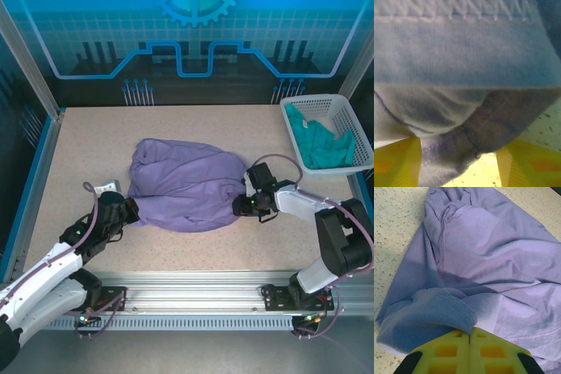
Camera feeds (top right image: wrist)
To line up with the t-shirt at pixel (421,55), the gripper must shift left.
